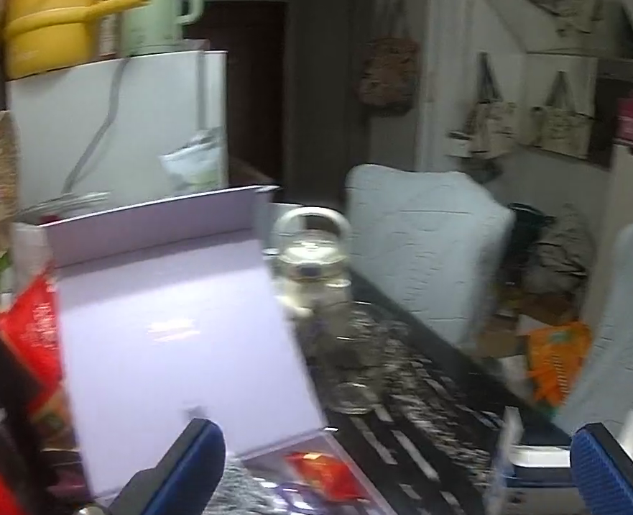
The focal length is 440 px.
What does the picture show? A gripper reaches towards an open pale purple box on a dark patterned table, with glassware, covered chairs and hanging bags beyond it.
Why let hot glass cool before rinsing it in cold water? Sudden cooling can crack it.
What's the distance from my viewpoint to the dark marble table at <467, 445>? Approx. 0.419 metres
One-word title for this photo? Clutter
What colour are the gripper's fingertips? The gripper's fingertips are dark blue.
Which is more close to camera, point <260, 455> or point <75, 96>? Point <260, 455>
Is the small blue-white carton at <531, 488> nearer to the camera than the open lilac gift box at <179, 330>, or the other way round? The small blue-white carton
